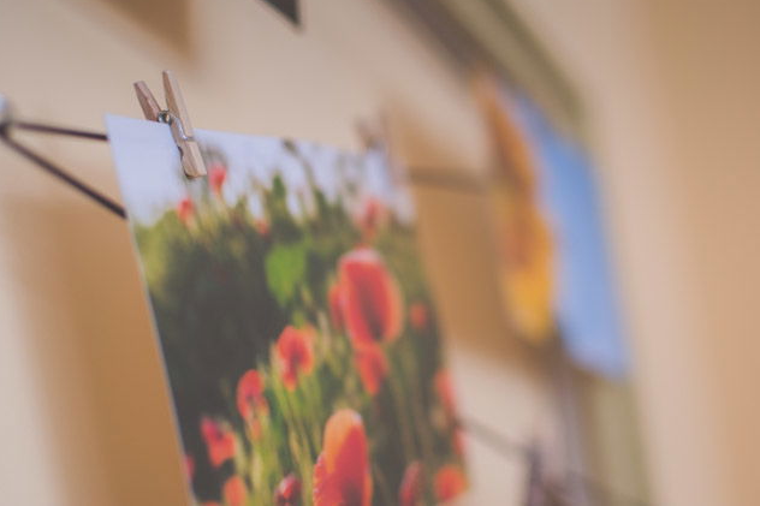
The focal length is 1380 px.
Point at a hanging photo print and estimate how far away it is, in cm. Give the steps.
Pixel: (551, 236)
Opposite edges: (505, 87), (592, 370)
Size in the image = √((592 - 505)² + (370 - 87)²) = 296 px
Real size ≈ 14.5 cm
Depth = focal length × real size / size in the image = 1380 × 14.5 / 296 = 67.6 cm
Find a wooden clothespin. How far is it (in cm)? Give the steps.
Pixel: (173, 121)
Opposite edges: (141, 81), (202, 176)
Size in the image = √((202 - 141)² + (176 - 81)²) = 113 px
Real size ≈ 3.1 cm
Depth = focal length × real size / size in the image = 1380 × 3.1 / 113 = 37.9 cm
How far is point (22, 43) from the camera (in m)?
0.39
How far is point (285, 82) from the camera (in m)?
0.48
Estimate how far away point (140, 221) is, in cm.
36.3
